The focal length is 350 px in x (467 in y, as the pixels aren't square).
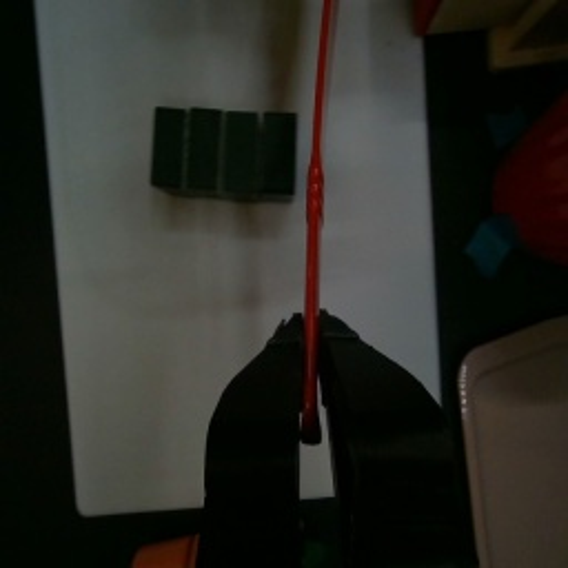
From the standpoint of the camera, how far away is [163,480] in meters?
0.241

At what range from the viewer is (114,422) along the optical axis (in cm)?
24.0

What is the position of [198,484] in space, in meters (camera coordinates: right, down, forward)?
(-0.061, 0.104, 0.239)

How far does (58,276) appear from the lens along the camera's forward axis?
23.5 centimetres

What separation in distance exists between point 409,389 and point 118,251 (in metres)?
0.212

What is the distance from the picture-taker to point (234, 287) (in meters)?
0.233

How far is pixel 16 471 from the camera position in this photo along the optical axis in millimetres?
244

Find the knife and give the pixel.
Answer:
(316, 156)

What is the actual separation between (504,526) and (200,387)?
0.217m

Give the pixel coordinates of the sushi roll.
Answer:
(225, 151)

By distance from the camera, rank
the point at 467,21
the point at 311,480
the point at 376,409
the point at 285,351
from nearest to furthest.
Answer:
the point at 376,409 → the point at 285,351 → the point at 467,21 → the point at 311,480

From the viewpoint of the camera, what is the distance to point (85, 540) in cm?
24.5

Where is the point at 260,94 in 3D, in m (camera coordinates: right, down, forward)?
(-0.017, -0.093, 0.226)

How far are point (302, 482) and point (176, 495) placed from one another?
0.292 ft

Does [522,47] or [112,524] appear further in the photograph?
[112,524]

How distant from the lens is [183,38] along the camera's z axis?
226 millimetres

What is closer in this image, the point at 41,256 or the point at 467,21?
the point at 467,21

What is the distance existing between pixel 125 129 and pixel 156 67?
0.121 ft

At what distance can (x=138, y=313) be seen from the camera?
0.773 ft
